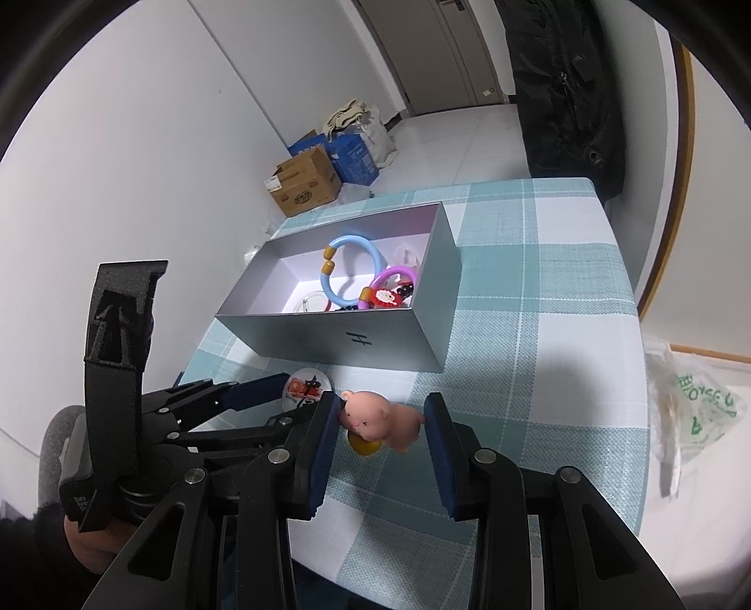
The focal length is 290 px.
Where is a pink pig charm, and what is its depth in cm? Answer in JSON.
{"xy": [380, 413], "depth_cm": 10.7}
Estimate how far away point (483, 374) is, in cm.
16.6
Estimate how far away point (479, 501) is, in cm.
6.3
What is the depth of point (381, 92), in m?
1.804
